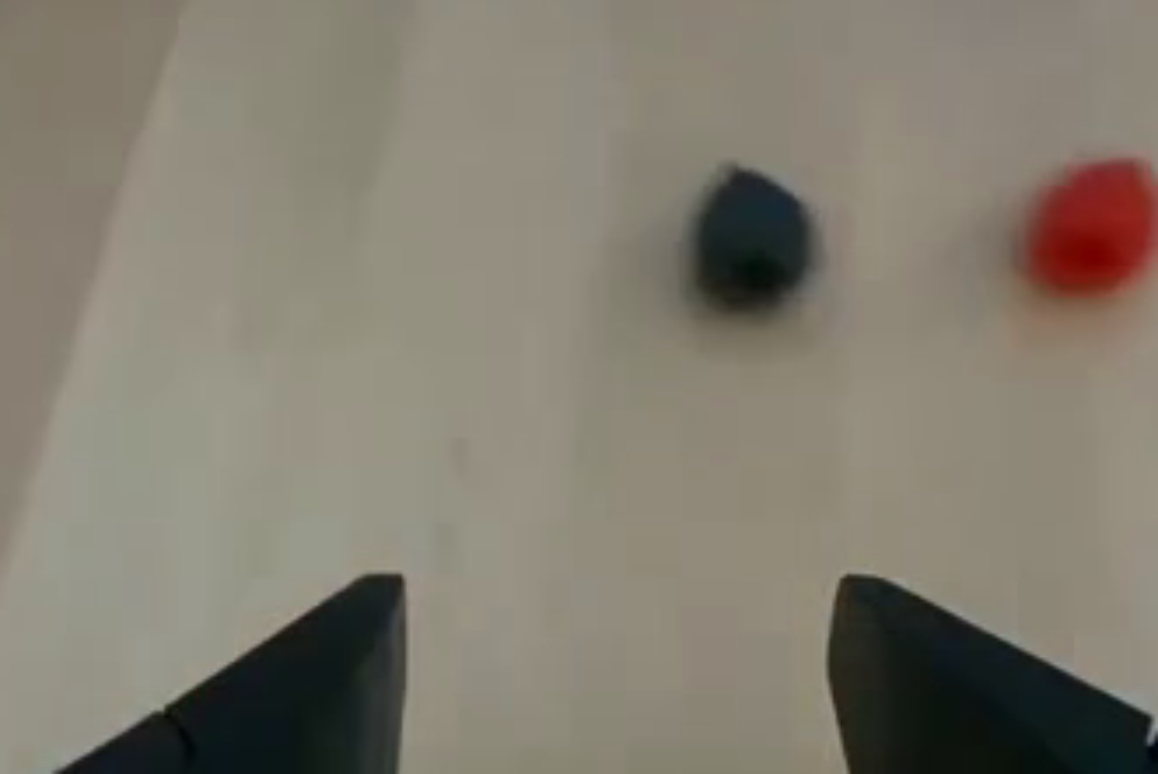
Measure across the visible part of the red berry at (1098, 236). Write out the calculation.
True span ≈ 2.4 cm
Opposite edges: (1098, 162), (1098, 292)
Span in the image = 292 − 162 = 130 px
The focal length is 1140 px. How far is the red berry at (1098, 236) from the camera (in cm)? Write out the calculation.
Depth = focal length × true span / span in the image = 1140 × 2.4 / 130 = 21.0 cm
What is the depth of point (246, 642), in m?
0.198
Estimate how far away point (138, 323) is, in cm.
21.6
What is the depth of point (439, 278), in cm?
22.0
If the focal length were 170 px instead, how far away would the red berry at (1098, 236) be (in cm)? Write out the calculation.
Depth = focal length × true span / span in the image = 170 × 2.4 / 130 = 3.1 cm
